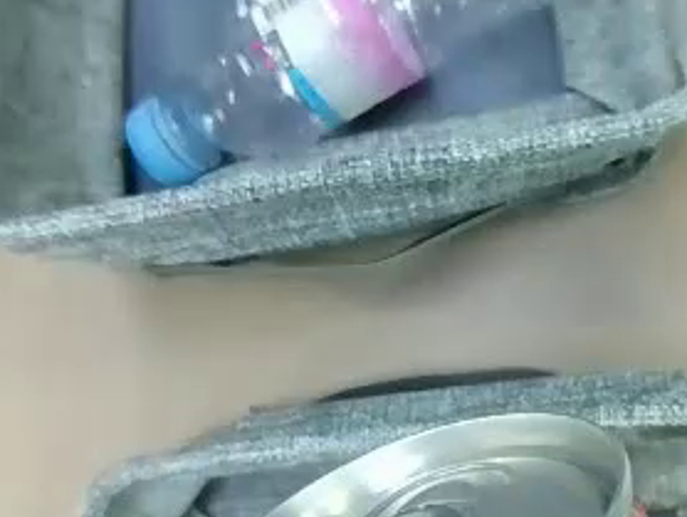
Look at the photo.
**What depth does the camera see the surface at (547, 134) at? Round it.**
0.20 metres.

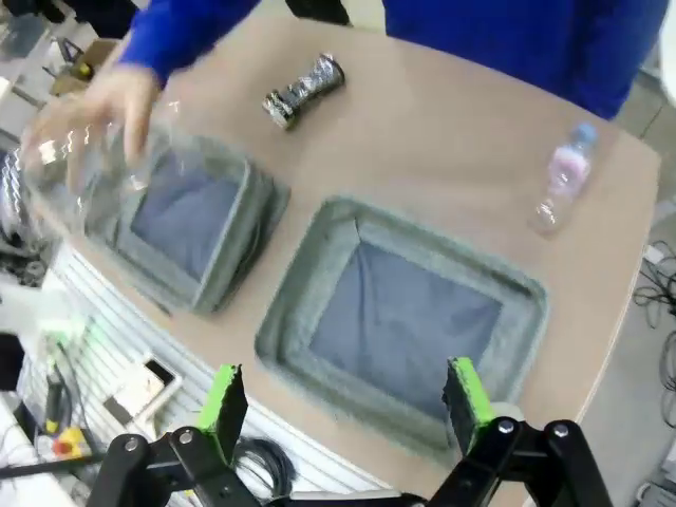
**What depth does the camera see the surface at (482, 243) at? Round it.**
0.46 metres.

